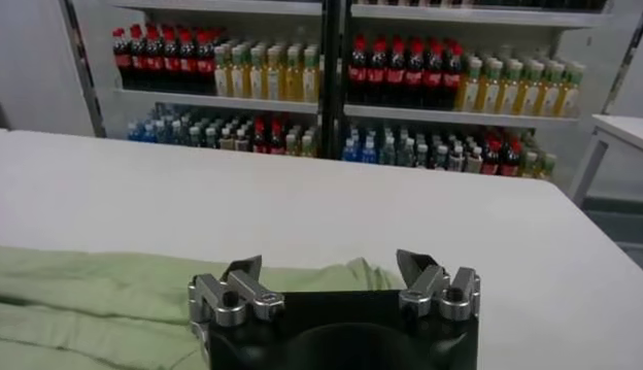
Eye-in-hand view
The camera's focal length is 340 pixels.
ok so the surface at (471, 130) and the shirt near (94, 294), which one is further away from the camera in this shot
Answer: the surface at (471, 130)
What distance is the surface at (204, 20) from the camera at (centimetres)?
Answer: 156 centimetres
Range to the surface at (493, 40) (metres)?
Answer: 1.48 metres
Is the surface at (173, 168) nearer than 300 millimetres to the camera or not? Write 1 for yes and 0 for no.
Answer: 0
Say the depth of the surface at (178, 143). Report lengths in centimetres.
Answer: 152 centimetres
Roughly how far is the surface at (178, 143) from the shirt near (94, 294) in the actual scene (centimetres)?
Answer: 125 centimetres
